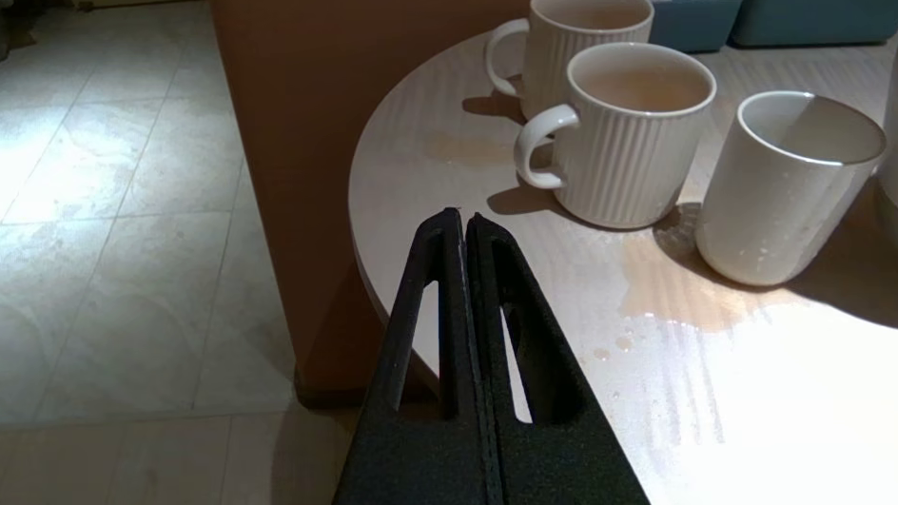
(1) Measure the cup at (785, 213) for me, longest side.
A) 5 centimeters B) 12 centimeters C) 8 centimeters
Solution: B
(2) If I'm looking through this camera, how far away is the cup at (785, 213)?
A) 71 centimeters B) 17 centimeters C) 35 centimeters
Solution: C
